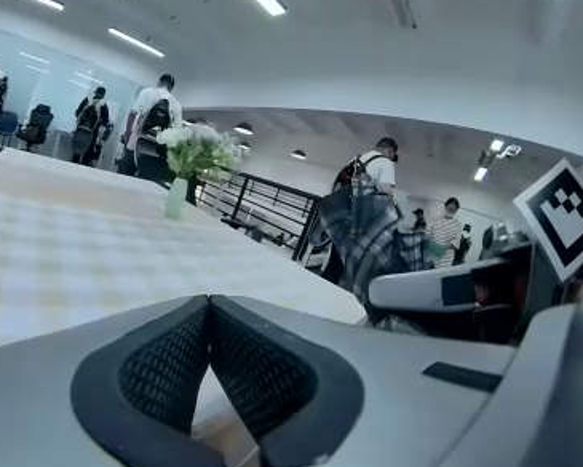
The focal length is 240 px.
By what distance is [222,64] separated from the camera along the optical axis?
4375 millimetres

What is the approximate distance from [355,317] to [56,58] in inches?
252.78

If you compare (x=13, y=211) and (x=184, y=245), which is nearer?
(x=13, y=211)

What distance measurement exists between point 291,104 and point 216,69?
7.730 feet

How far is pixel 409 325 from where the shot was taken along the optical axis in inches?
7.03

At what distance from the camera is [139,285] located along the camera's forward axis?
0.314 metres

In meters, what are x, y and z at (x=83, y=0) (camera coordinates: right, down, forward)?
(-3.914, -4.779, 2.217)

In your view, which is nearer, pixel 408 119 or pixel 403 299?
pixel 403 299

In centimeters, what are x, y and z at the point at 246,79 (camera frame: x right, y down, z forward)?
(-72.3, -302.6, 411.6)

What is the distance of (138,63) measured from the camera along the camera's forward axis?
402.1cm

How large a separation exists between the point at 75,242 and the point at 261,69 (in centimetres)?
477.2

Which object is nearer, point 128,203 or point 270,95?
point 128,203

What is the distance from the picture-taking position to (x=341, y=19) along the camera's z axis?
115.52 inches

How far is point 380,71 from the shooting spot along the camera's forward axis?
3.004m

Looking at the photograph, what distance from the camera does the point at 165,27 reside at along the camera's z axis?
3819 millimetres

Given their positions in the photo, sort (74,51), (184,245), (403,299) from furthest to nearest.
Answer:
(74,51), (184,245), (403,299)

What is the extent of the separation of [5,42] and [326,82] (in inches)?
251.59

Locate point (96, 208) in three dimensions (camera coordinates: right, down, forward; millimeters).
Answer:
(-479, -44, 471)

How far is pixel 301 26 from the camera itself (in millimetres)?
3301

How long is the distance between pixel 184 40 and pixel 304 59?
11.562 feet

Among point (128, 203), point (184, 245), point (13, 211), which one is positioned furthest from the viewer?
point (128, 203)

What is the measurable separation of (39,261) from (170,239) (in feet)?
1.046

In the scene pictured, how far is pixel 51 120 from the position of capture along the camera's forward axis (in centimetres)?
291.9
